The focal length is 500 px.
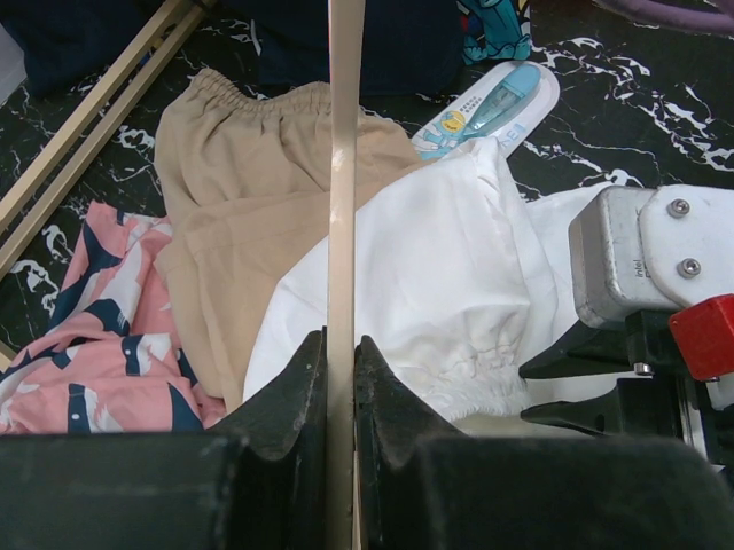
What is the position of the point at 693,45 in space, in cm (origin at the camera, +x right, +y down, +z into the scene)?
(30.4, -21.5, 47.1)

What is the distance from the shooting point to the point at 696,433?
0.583ft

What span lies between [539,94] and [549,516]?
495 mm

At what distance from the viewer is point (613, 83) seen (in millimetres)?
466

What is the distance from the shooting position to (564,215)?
42.0 centimetres

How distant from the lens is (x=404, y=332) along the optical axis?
0.31 metres

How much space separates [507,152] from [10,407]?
444mm

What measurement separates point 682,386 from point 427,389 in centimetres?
13.8

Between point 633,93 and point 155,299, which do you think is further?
point 633,93

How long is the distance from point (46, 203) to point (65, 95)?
0.477 ft

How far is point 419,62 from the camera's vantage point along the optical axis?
0.45 metres

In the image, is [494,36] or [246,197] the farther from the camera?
[494,36]

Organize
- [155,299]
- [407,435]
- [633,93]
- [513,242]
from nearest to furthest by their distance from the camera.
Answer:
[407,435] < [513,242] < [155,299] < [633,93]

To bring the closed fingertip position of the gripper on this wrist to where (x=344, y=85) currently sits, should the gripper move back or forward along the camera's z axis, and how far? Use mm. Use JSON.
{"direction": "back", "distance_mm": 23}

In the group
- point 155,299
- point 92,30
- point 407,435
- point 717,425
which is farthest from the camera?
point 92,30

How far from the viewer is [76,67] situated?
0.53m

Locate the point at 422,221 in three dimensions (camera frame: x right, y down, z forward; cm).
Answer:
(3.7, -3.6, 33.5)

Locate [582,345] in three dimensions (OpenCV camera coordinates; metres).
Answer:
(0.102, 0.034, 0.238)

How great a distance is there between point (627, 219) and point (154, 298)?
0.38 metres

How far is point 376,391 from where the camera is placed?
9.4cm

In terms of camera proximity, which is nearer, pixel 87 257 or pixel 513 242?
pixel 513 242

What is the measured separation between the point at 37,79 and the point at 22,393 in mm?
368

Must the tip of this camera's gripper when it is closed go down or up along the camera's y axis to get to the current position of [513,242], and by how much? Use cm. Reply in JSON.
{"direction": "up", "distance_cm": 4.0}

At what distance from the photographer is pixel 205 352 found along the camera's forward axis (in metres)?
0.37

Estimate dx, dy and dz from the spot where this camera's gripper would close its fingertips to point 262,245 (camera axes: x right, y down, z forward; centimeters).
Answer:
(-7.6, -4.2, 24.4)

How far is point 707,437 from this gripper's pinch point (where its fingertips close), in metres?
0.14

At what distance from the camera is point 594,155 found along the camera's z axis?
1.458 feet
